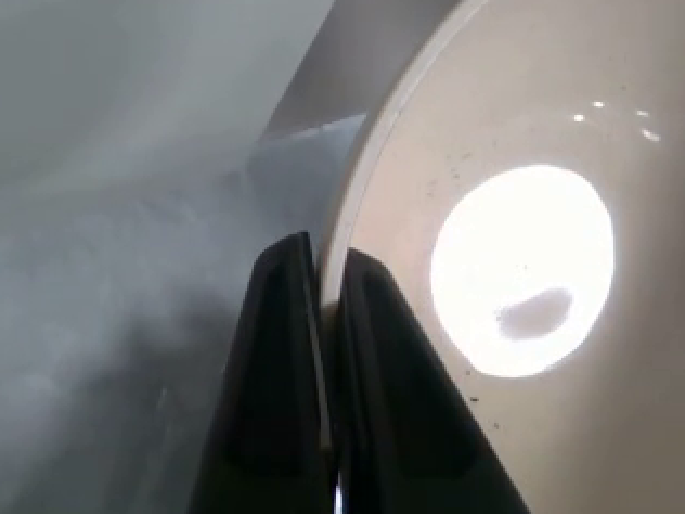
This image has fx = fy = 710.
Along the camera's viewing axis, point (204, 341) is 76.0 centimeters out.
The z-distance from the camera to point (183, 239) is 76.6 centimeters.
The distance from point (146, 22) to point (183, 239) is 50.3 centimeters.
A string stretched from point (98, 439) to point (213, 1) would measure 56.4 centimeters.
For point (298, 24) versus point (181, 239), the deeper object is point (181, 239).
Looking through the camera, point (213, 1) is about 28.3 centimeters away.
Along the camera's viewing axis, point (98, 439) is 71.5 centimeters out.
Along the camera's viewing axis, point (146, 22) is 27.9 centimeters out.
